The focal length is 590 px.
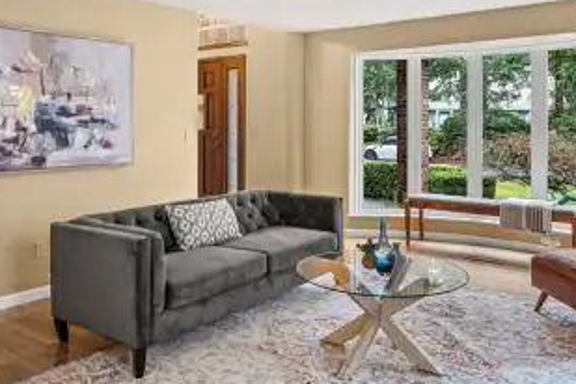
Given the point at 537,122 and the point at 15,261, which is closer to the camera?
the point at 15,261

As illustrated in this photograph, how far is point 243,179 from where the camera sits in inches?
292

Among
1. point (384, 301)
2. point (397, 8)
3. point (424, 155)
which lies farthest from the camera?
point (424, 155)

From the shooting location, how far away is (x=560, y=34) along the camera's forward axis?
5.35 m

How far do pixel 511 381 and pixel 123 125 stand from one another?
11.1 ft

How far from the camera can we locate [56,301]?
3.45 metres

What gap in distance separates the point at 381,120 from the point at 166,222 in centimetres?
347

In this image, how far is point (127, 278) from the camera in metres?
3.06

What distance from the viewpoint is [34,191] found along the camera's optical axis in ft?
14.2

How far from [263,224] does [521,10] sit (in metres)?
3.20

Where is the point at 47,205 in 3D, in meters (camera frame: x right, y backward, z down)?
(-1.82, -4.42, 0.09)

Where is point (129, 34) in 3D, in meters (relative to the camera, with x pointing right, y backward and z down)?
(-1.35, -4.86, -1.35)

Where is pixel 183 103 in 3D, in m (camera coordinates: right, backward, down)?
(-0.99, -5.47, -0.85)

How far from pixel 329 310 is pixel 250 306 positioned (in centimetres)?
60

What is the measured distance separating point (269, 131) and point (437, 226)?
7.36 ft

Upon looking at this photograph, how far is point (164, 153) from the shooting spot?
534cm

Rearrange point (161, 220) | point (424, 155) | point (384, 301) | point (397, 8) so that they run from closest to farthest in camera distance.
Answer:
point (384, 301) → point (161, 220) → point (397, 8) → point (424, 155)

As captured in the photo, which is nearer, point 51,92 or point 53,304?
point 53,304

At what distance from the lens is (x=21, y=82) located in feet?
13.4

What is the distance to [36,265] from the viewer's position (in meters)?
4.40

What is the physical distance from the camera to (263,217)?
494 centimetres

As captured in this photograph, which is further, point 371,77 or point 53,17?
point 371,77

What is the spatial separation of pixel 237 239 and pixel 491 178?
3.16m
